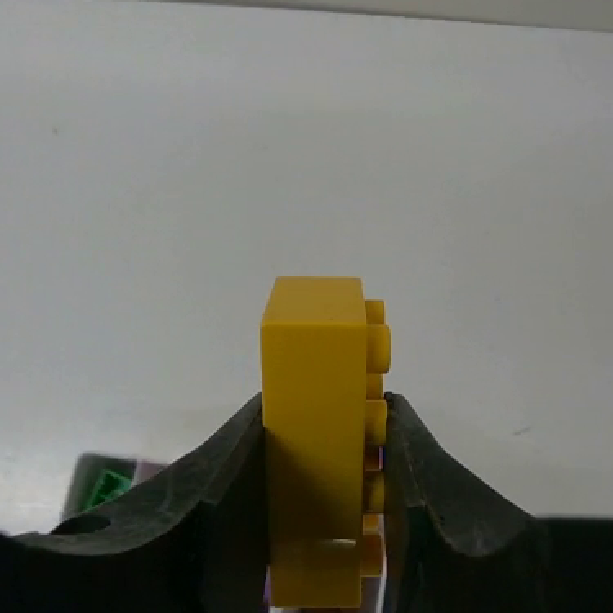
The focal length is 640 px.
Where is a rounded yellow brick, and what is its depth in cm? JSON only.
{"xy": [378, 335], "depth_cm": 13.2}
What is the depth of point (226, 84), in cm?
55.7
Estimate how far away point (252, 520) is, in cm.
10.7
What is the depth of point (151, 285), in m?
0.500
